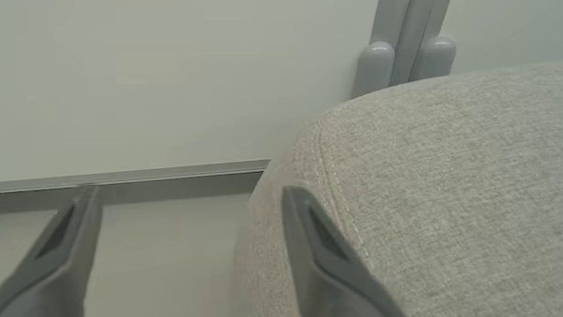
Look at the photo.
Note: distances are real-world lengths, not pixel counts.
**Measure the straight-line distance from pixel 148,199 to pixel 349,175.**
47 centimeters or so.

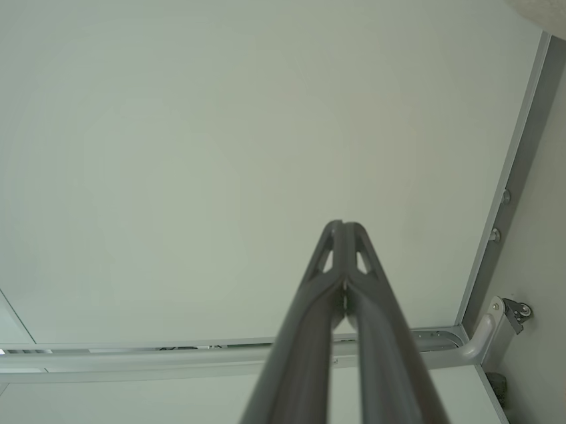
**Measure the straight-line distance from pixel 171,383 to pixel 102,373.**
18 centimeters or so.

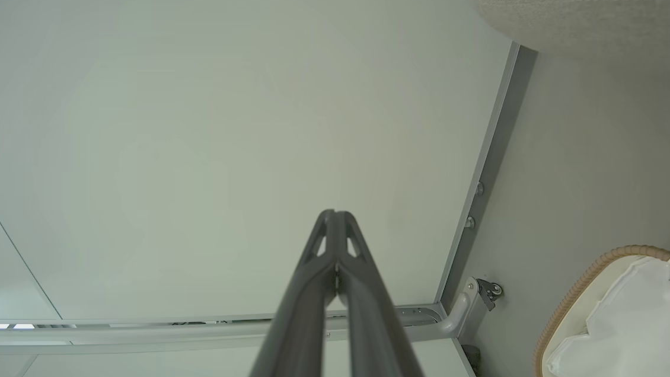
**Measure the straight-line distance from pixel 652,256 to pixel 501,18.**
28 centimeters or so.

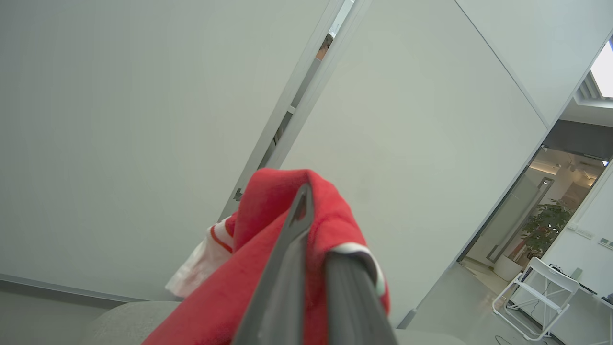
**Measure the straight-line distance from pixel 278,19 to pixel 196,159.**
38 centimeters or so.

